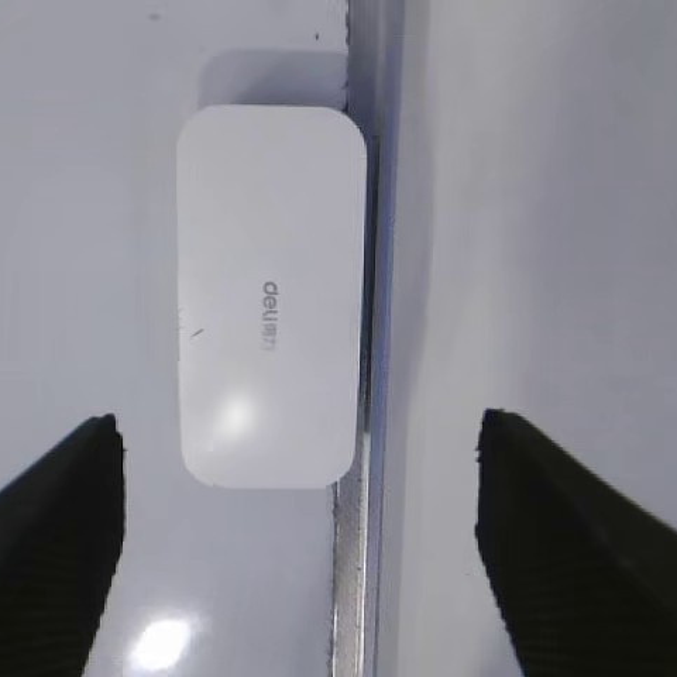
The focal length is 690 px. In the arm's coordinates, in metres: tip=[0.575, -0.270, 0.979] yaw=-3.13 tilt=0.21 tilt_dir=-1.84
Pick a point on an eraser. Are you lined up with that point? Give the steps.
Eraser: at (268, 332)
Going straight down, the gripper lands at: (272, 307)
Offset right in the picture ≈ -0.002 m
Offset up in the picture ≈ -0.008 m
Picture right, in the arm's axes = (cos(yaw), sin(yaw)) = (cos(-3.13), sin(-3.13)) = (-1.000, -0.012)
Picture up, in the arm's axes = (-sin(yaw), cos(yaw)) = (0.012, -1.000)
Move = offset right · picture right + offset up · picture up = -0.002 · (-1.000, -0.012) + (-0.008) · (0.012, -1.000) = (0.002, 0.008) m
New position = tip + move = (0.575, -0.270) + (0.002, 0.008) = (0.577, -0.262) m
Length of the move = √(0.002² + 0.008²) = 0.008 m
Lined up (within 0.02 m)? 0.008 < 0.02, so yes
